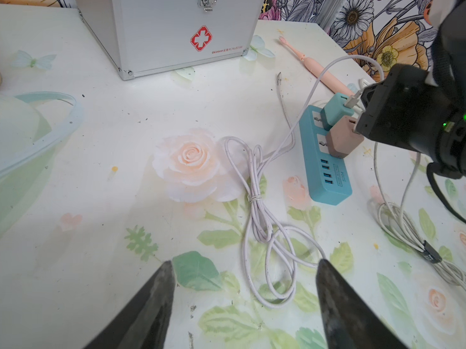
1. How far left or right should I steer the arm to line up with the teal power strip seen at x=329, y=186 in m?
I'd say 0.112 metres right.
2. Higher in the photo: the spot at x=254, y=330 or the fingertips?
In the photo, the fingertips appear higher than the spot at x=254, y=330.
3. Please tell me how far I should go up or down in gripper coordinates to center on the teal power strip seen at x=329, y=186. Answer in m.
You'd move 0.082 metres down.
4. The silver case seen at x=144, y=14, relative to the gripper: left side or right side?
Left, as far as I can tell.
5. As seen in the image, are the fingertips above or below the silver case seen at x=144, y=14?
The fingertips appear below the silver case seen at x=144, y=14 in the image.
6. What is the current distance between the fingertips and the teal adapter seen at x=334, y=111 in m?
The gap is 0.300 metres.
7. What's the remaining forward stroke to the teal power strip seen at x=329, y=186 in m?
About 0.180 metres along the axis.
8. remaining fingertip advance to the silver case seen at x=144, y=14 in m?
Estimated 0.245 metres.
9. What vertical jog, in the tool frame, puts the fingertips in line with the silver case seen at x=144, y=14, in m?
Move 0.113 metres up.
